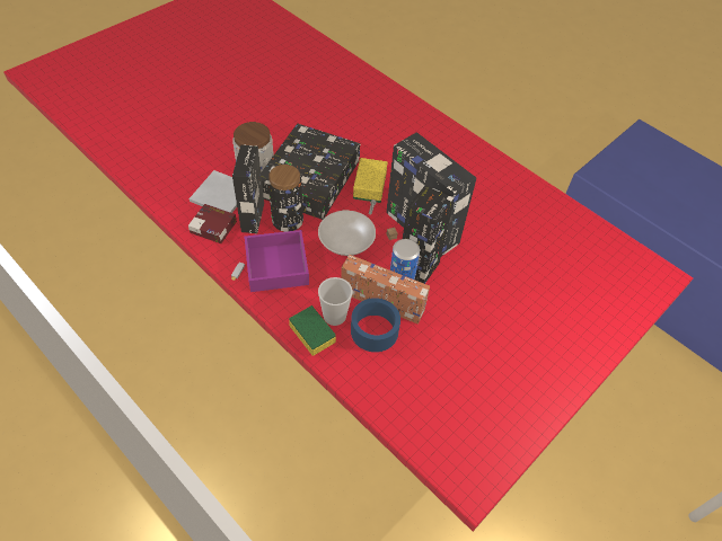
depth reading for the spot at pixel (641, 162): 2.17 meters
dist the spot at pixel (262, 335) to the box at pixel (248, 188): 0.91 meters
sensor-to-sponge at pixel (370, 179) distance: 1.50 meters
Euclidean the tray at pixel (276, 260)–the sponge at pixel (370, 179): 0.30 meters
